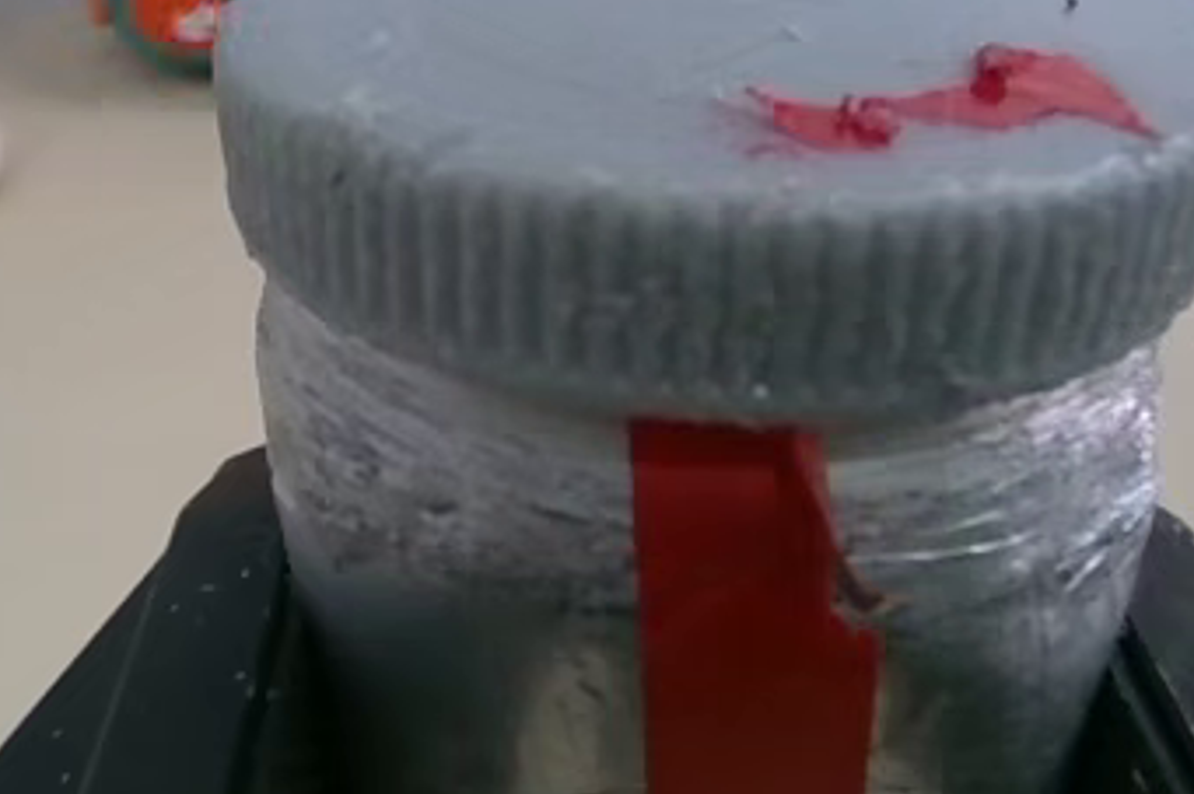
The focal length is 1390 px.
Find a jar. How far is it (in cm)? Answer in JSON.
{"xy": [733, 229], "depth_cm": 5.2}
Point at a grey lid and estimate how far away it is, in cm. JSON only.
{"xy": [505, 152], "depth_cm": 5.4}
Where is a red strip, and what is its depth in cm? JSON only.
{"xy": [754, 673], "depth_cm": 5.9}
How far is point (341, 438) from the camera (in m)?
0.06
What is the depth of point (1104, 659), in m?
0.07
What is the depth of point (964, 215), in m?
0.05
